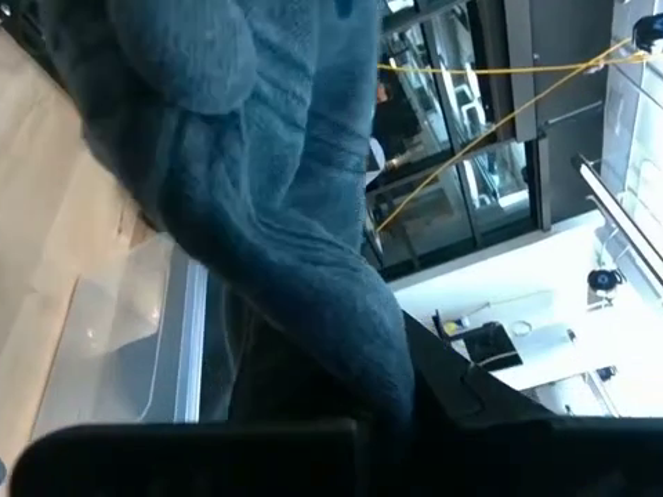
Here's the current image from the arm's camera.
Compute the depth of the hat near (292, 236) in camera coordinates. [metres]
The hat near (292, 236) sits about 0.083 metres away.
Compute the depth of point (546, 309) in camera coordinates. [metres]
Point (546, 309) sits about 5.050 metres away.
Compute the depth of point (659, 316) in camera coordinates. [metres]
Point (659, 316) sits about 4.311 metres away.
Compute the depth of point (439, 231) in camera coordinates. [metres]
Point (439, 231) sits about 5.279 metres away.
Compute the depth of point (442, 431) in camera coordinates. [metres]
Point (442, 431) sits about 0.060 metres away.
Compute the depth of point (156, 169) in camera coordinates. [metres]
Point (156, 169) sits about 0.081 metres away.
